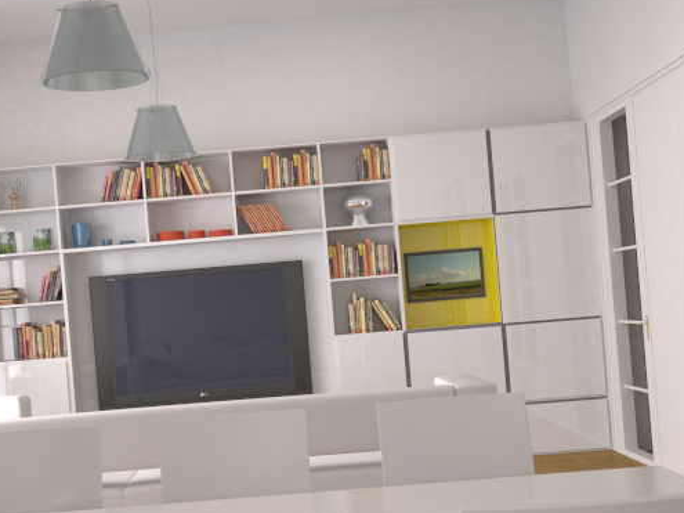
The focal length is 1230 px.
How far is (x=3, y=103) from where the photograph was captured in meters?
9.58

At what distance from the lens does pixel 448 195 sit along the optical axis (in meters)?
9.31

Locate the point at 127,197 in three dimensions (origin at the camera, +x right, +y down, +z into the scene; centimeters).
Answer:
(-163, -45, 925)

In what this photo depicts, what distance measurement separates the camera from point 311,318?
9524 mm

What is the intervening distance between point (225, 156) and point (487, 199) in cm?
204

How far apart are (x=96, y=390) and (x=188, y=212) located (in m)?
1.57

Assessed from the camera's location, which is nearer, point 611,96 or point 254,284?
point 611,96

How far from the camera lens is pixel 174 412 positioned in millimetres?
5370

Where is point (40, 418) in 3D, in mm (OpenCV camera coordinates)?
(-1340, 719, 5362)

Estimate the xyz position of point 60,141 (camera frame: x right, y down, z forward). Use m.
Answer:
(-2.22, -0.90, 9.58)

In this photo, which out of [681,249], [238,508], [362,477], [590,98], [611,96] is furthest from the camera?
[590,98]

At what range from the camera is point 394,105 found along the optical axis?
971cm

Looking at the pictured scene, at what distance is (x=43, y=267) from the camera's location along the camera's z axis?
945 centimetres

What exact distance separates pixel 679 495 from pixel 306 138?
313 inches

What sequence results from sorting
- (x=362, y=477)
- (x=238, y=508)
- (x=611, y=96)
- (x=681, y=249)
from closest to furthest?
(x=238, y=508) < (x=362, y=477) < (x=681, y=249) < (x=611, y=96)

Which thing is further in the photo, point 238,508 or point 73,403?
point 73,403

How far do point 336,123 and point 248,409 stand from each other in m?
4.64

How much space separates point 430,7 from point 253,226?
2220mm

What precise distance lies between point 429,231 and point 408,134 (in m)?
0.78

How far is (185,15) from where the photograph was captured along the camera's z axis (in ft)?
30.3

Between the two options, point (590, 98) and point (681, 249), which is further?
point (590, 98)

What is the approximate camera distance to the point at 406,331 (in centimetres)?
927

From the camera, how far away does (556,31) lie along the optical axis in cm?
978
